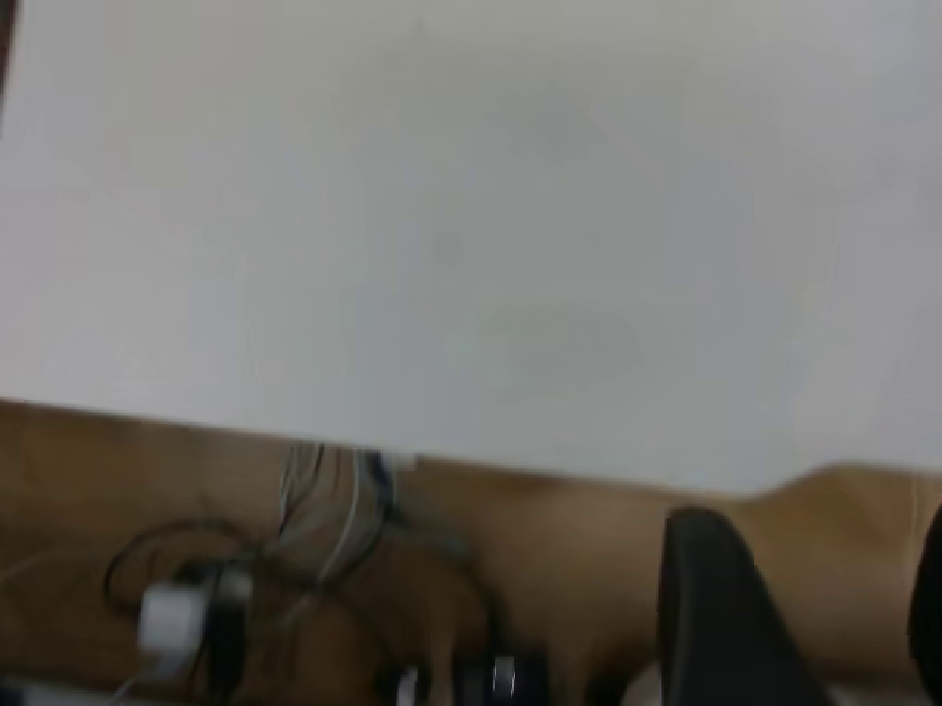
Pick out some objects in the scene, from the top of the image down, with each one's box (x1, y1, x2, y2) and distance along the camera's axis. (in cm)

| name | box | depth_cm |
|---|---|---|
| white cable | [278, 444, 299, 528] | 107.8 |
| black cable | [102, 519, 255, 618] | 108.1 |

